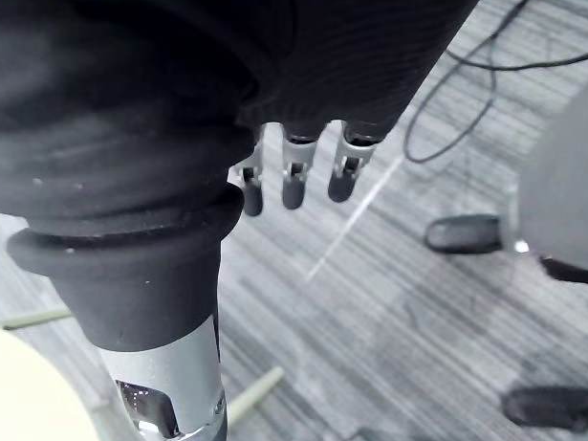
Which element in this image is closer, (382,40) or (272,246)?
(382,40)

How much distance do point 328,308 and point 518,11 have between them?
641 mm

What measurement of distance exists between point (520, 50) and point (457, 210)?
0.953 ft

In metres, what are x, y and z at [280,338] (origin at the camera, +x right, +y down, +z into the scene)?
(-0.031, 0.270, 0.650)

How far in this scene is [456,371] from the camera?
1.743ft

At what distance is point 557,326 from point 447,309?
16.7cm

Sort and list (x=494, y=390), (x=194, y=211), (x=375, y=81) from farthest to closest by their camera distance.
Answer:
(x=494, y=390), (x=375, y=81), (x=194, y=211)

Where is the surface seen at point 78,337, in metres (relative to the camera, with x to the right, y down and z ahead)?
(-0.675, 0.366, 0.867)

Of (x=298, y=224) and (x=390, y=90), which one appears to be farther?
(x=298, y=224)

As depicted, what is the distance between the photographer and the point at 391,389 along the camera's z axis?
1.858ft

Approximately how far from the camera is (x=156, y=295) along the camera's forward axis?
0.181 ft

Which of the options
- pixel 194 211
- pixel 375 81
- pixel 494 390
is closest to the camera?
pixel 194 211

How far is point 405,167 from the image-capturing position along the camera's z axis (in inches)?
22.62

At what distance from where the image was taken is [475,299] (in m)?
0.529

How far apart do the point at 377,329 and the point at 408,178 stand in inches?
12.10

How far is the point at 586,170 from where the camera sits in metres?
0.168

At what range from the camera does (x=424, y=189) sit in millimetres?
563

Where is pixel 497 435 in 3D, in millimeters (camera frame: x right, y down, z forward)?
(364, 385, 505)

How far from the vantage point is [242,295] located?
68.6 centimetres

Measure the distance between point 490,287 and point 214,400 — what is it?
23.05 inches

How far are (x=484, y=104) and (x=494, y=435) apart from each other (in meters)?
0.592

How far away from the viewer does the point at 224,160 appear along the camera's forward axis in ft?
0.173

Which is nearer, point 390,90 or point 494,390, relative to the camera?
point 390,90
